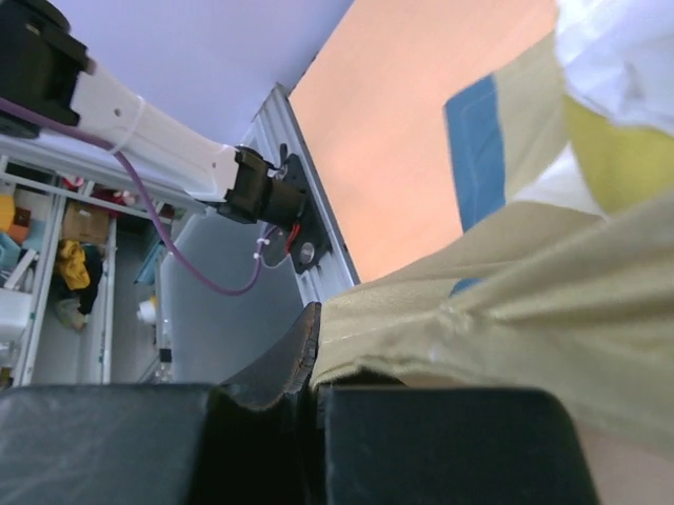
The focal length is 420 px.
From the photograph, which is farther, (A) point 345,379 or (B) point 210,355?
(B) point 210,355

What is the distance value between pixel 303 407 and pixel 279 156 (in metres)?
0.674

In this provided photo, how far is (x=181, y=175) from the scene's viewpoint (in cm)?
44.2

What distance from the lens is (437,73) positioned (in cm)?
45.4

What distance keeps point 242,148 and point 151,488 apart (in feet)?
1.680

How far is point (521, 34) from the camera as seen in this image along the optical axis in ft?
1.255

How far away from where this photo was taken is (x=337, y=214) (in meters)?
0.536

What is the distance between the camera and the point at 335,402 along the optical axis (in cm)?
3.3

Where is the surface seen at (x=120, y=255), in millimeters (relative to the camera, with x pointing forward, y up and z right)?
(2353, 2, -1243)

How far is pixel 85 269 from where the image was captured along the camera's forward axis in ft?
7.166

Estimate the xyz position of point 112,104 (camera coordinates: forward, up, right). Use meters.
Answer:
(0.348, 0.128, -0.192)

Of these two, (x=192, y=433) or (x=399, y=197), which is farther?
(x=399, y=197)

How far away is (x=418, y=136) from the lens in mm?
455

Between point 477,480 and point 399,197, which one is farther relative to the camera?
point 399,197

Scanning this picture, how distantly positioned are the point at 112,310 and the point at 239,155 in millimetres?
1846

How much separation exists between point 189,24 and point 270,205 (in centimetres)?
34.3

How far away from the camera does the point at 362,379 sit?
7.8cm
